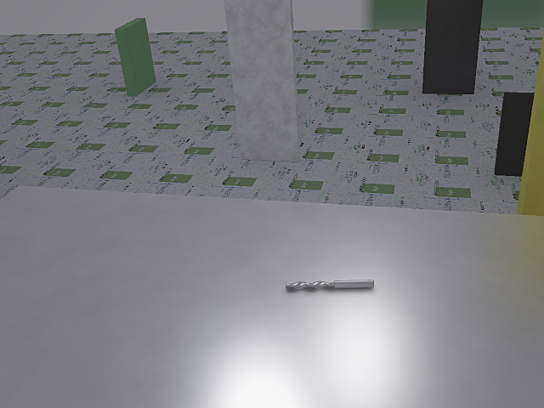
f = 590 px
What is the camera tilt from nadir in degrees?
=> 61 deg
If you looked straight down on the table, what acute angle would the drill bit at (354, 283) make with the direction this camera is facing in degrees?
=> 84 deg
